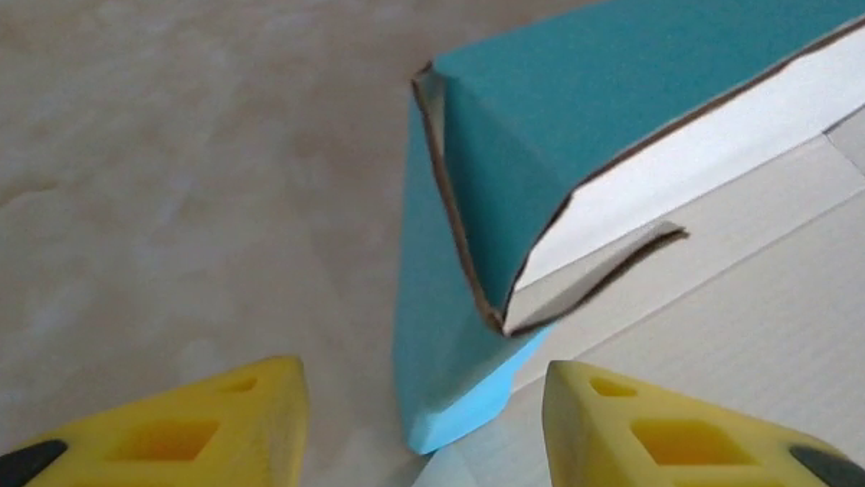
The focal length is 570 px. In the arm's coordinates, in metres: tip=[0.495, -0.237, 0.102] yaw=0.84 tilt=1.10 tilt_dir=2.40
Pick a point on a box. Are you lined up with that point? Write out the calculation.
Box: at (646, 77)
Going straight down, the gripper lands at: (416, 478)
Error right in the picture ≈ 0.023 m
Error up in the picture ≈ 0.018 m
Picture right, in the arm's axes = (cos(yaw), sin(yaw)) = (cos(0.84), sin(0.84)) = (0.667, 0.745)
Picture up, in the arm's axes = (-sin(yaw), cos(yaw)) = (-0.745, 0.667)
Move = error right × picture right + error up × picture up = 0.023 × (0.667, 0.745) + 0.018 × (-0.745, 0.667) = (0.002, 0.029) m
Goal = tip + move = (0.495, -0.237) + (0.002, 0.029) = (0.497, -0.208) m
Length of the move = √(0.002² + 0.029²) = 0.029 m
Lined up (within 0.02 m)? 0.029 ≥ 0.02, so no
